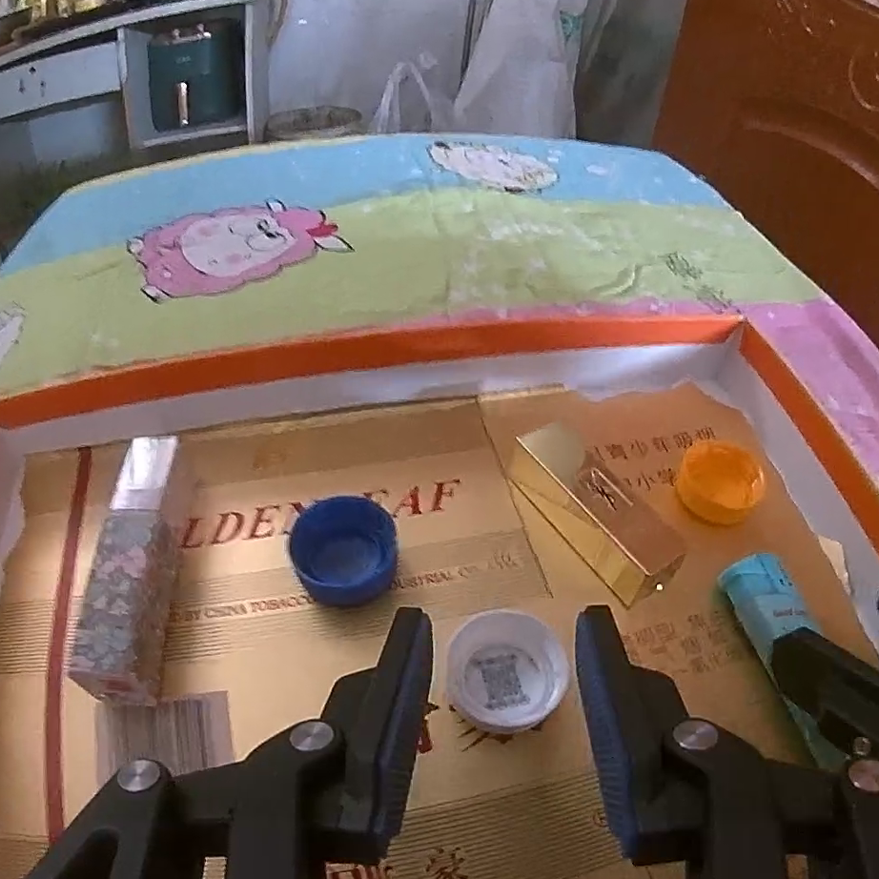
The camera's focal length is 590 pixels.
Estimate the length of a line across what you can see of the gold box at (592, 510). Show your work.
Actual size ≈ 2.4 cm
Edge pixels: (564, 539), (621, 482)
Size in the image = √((621 − 564)² + (539 − 482)²) = 81 px
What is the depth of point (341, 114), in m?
1.487
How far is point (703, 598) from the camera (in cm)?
16.9
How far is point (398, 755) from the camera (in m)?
0.081
